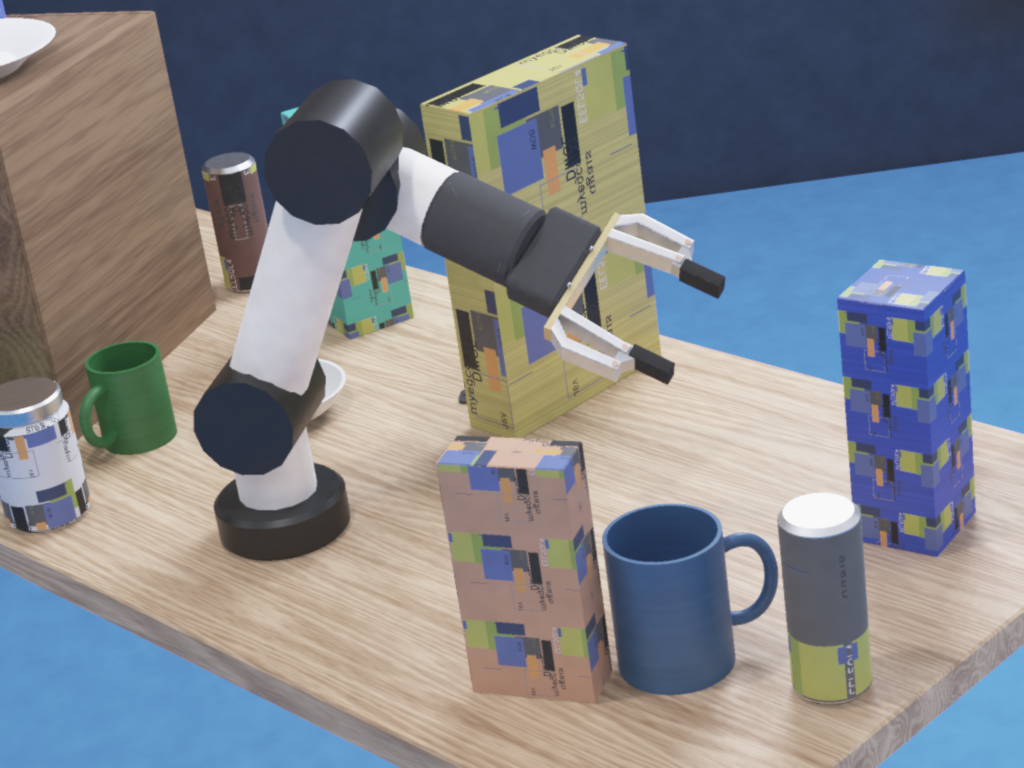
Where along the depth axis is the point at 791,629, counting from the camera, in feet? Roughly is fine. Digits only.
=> 5
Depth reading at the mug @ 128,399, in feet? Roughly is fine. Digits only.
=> 6
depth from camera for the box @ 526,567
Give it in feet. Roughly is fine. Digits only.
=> 5
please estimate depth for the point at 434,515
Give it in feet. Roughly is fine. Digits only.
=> 6
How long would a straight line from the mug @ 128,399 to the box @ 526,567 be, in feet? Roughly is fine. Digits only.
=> 2
